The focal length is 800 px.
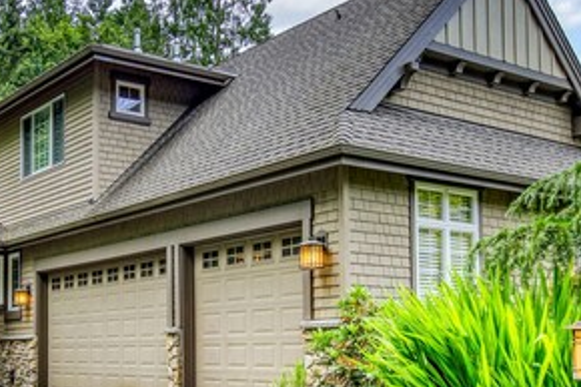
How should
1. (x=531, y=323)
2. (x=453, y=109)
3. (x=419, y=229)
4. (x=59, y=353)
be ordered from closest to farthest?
(x=531, y=323)
(x=419, y=229)
(x=453, y=109)
(x=59, y=353)

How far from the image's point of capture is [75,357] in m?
12.8

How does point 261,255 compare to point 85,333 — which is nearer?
point 261,255

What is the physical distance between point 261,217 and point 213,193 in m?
0.70

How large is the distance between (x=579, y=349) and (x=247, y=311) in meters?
5.99

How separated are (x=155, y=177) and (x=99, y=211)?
97 centimetres

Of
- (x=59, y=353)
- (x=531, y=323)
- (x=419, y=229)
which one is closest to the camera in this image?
(x=531, y=323)

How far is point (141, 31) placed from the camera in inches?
1357

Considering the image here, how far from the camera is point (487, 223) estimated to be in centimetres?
1020

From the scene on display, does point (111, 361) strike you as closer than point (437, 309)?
No

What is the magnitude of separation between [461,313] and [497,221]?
5.83 meters

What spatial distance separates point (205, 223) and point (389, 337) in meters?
5.51

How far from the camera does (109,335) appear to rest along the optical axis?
39.5 feet

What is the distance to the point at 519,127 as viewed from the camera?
12104mm

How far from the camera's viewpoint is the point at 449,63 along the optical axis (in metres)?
11.1

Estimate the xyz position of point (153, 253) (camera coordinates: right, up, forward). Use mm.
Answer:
(-1964, -860, 11284)

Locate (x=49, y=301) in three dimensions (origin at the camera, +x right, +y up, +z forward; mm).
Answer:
(-4224, -1889, 13589)

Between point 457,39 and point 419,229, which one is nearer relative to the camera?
point 419,229

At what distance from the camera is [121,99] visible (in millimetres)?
13096

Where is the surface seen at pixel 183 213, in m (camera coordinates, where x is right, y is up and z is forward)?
(-1.43, -0.27, 10.60)

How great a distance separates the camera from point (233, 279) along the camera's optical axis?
33.1 ft

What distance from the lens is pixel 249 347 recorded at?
9.73 m

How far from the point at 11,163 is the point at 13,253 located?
6.04 feet
